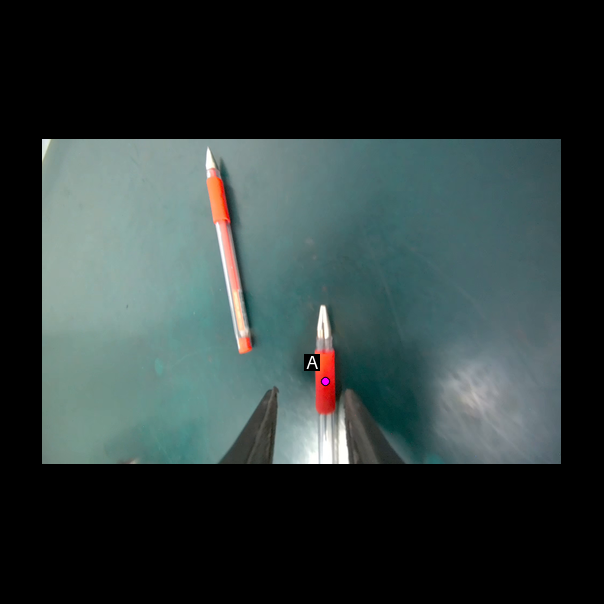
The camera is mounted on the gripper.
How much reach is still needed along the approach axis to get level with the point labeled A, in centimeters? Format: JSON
{"result_cm": 0.7}

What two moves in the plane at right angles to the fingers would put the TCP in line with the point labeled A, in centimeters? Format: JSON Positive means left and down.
{"left_cm": -0.9, "down_cm": -0.7}

